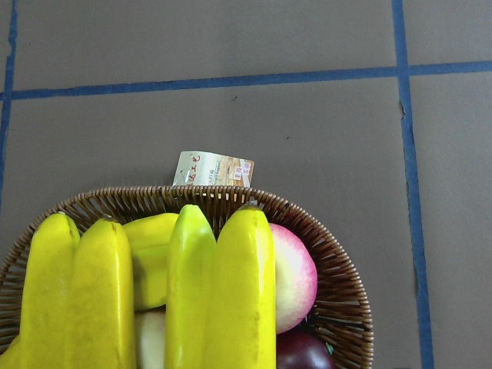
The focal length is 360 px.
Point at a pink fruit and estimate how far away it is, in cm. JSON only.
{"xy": [296, 274], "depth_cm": 24.0}
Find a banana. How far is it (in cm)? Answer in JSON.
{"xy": [100, 338], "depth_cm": 21.0}
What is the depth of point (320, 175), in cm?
32.9
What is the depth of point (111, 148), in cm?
35.3
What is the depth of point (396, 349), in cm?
30.1
